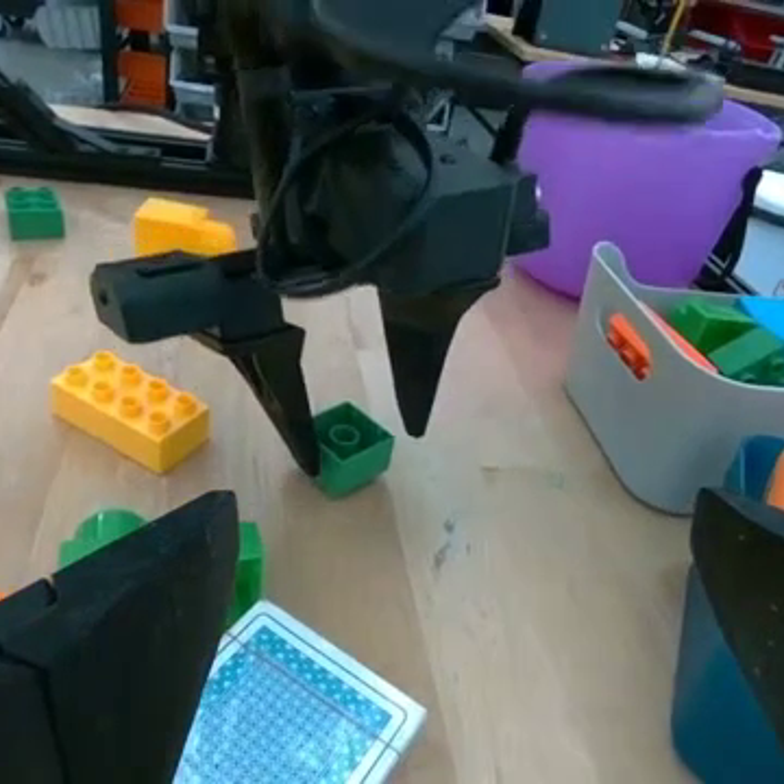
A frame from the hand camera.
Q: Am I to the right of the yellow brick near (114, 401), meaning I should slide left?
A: Yes
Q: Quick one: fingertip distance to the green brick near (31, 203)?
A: 43.0 centimetres
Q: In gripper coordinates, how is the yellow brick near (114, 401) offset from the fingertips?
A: Left: 13.1 centimetres, then down: 5.3 centimetres, then forward: 18.5 centimetres
